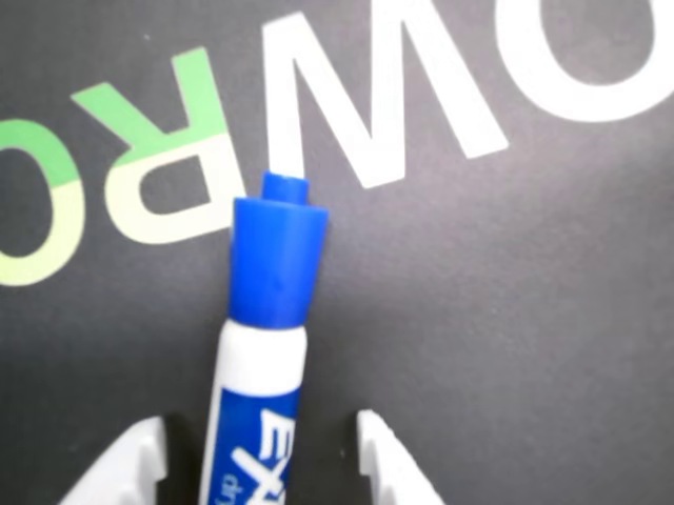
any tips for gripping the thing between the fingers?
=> Close gently across its barrel from both sides so it doesn't roll or slip, and don't pull on the cap.
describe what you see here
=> A dry-erase marker lies between two gripper fingers, over a surface printed with large letters.
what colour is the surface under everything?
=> It's dark grey, close to black.
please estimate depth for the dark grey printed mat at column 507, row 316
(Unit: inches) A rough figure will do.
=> Somewhere near 3 in.
